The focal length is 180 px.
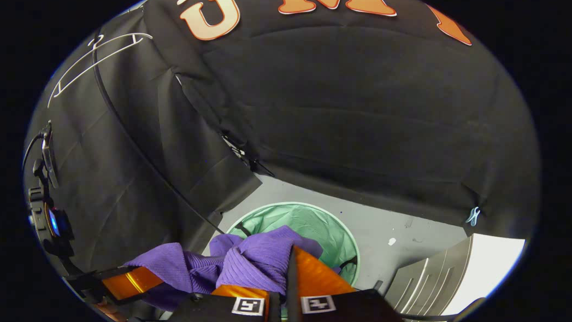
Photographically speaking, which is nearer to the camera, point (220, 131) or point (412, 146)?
point (412, 146)

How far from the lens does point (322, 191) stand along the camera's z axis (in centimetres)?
88.4

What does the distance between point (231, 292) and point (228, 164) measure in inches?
39.96

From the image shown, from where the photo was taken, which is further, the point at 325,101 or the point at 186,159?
the point at 186,159

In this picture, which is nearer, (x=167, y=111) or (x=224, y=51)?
(x=224, y=51)

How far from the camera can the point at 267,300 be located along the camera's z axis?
0.062 metres

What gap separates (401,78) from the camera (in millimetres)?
384

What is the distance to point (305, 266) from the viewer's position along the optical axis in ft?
0.326

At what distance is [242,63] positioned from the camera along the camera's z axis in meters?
0.598

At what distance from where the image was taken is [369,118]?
1.770 ft

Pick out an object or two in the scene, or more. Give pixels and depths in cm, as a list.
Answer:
- purple garment (255, 259): 10.4 cm

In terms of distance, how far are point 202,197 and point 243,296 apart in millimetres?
1006

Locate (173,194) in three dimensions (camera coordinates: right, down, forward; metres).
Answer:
(-0.606, 0.191, 0.789)

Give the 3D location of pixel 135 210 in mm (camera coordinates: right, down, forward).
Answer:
(-769, 262, 613)

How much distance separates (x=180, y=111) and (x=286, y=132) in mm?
593

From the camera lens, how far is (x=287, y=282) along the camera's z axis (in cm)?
8.3

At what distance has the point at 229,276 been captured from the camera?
0.085 meters

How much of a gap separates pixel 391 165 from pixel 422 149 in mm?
155
